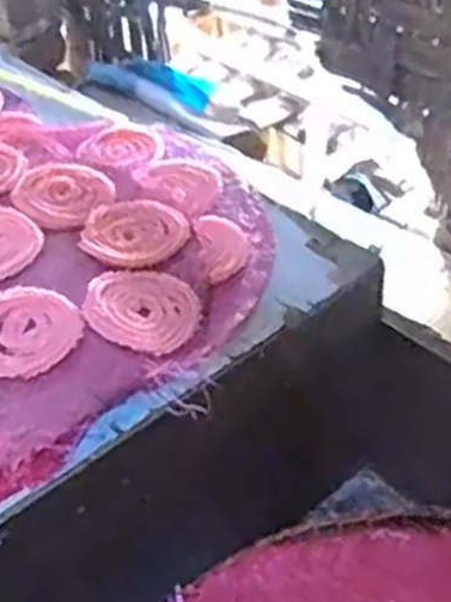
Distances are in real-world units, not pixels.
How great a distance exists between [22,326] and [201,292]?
0.446ft

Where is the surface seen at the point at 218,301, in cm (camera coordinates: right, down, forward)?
(-0.6, -0.1, 66.2)

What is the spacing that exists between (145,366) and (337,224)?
1.298 ft

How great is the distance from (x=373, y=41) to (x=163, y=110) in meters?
0.419

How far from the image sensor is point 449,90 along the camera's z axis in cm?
83.3

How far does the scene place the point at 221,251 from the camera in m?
0.694

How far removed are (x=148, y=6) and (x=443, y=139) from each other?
0.485 m

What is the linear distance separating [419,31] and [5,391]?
1.680 ft

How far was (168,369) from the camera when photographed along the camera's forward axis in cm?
60.1

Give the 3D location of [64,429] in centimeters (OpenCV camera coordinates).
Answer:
(-10.4, 8.1, 56.5)

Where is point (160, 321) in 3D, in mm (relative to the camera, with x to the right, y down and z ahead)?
(-47, 14, 634)

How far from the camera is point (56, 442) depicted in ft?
1.829

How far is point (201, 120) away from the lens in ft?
3.886

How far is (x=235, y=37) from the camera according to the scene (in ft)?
4.139

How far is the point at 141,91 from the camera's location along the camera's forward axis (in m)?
1.228

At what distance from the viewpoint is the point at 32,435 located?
55.9 cm

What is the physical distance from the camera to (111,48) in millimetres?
1240
